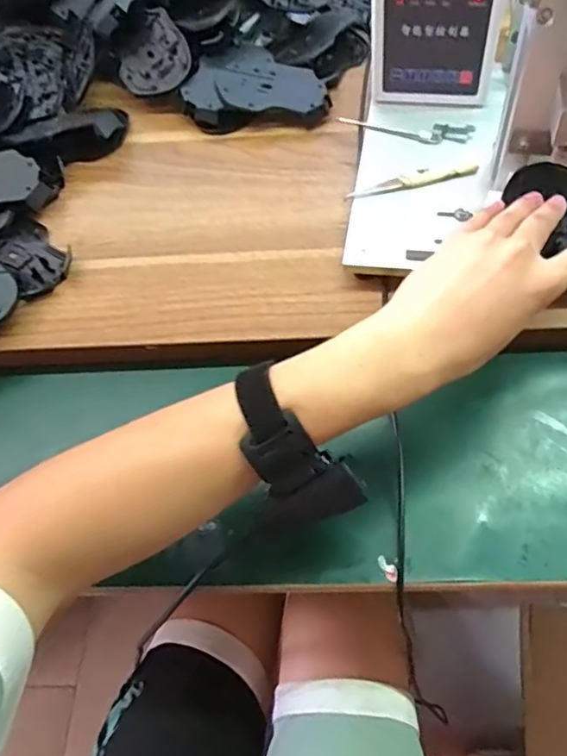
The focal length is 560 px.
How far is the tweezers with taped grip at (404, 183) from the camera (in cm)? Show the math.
Endpoints: (347, 196), (479, 166)
Actual span: about 11.7 cm
Span in the image = sqrt((479 - 347)^2 + (196 - 166)^2) = 135 px
Distance = focal length * actual span / span in the image = 560 * 11.7 / 135 = 48.5 cm
